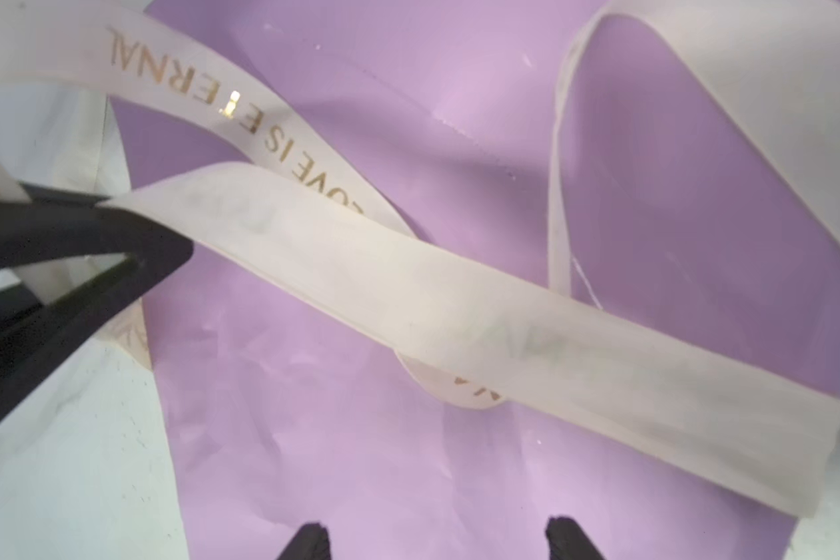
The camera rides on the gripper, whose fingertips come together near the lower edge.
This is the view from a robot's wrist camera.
the lilac-wrapped bouquet at pixel x=425, y=177 approach depth from the jaw tips (cm) ... 7
jaw alignment to the lilac-wrapped bouquet at pixel x=425, y=177 (cm; use signs: + is right and up) ... [0, 5]
